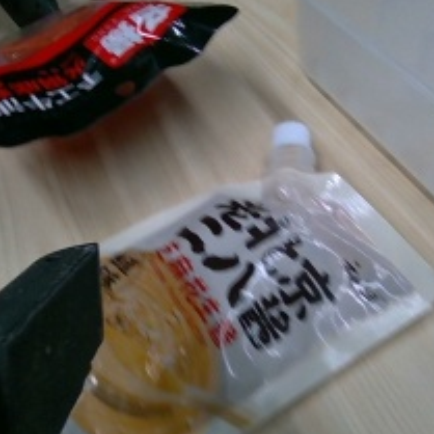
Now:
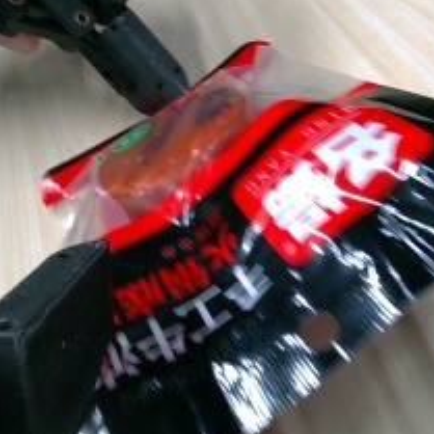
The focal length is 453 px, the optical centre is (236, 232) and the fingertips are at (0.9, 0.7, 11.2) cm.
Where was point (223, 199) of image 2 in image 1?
[79, 46]
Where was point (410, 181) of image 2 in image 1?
[174, 26]
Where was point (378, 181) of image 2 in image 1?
[160, 28]
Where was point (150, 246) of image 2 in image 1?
[32, 71]
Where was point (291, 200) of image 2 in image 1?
[115, 39]
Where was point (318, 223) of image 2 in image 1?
[129, 48]
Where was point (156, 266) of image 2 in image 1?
[36, 77]
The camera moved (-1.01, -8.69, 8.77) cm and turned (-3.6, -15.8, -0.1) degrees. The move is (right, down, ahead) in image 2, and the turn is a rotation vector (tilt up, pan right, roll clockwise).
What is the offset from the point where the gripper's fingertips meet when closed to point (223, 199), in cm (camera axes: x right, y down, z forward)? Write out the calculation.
Same point in image 1: (79, 46)
Lens distortion: small
With the camera's turn undone = (79, 46) rotated by (3.6, 15.8, 0.1) degrees = (208, 23)
Shift in y = 23 − 199 = -176 px
Pixels from centre = 23 − 232 = -209 px
Depth = (focal length × move down − pixels from centre × move ahead) ÷ shift = (453 × (-8.69) − (-209) × 8.77) ÷ (-176) = (-3936.57 − (-1832.93)) ÷ (-176) = -2103.64 ÷ (-176) = 12.0 cm
Right of the camera = (x − centre x) × depth ÷ focal length = (223 − 236) × 12.0 ÷ 453 = -0.3 cm
Down from the camera = (y − centre y) × depth ÷ focal length = (199 − 232) × 12.0 ÷ 453 = -0.9 cm
Offset = (right, down, depth) − fingertips = (-0.3, -0.9, 12.0) − (0.9, 0.7, 11.2) = (-1.2, -1.6, 0.8) cm
Would closing now pinch that exact spot? maybe
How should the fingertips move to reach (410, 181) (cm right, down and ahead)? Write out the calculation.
Same point in image 1: (174, 26)
Lens distortion: small
With the camera's turn undone = (174, 26) rotated by (3.6, 15.8, 0.1) degrees = (300, -10)
Shift in y = -10 − 181 = -191 px
Pixels from centre = -10 − 232 = -242 px
Depth = (focal length × move down − pixels from centre × move ahead) ÷ shift = (453 × (-8.69) − (-242) × 8.77) ÷ (-191) = (-3936.57 − (-2122.34)) ÷ (-191) = -1814.23 ÷ (-191) = 9.5 cm
Right of the camera = (x − centre x) × depth ÷ focal length = (410 − 236) × 9.5 ÷ 453 = 3.6 cm
Down from the camera = (y − centre y) × depth ÷ focal length = (181 − 232) × 9.5 ÷ 453 = -1.1 cm
Offset = (right, down, depth) − fingertips = (3.6, -1.1, 9.5) − (0.9, 0.7, 11.2) = (2.7, -1.8, -1.7) cm
Would closing now pinch that exact spot? no
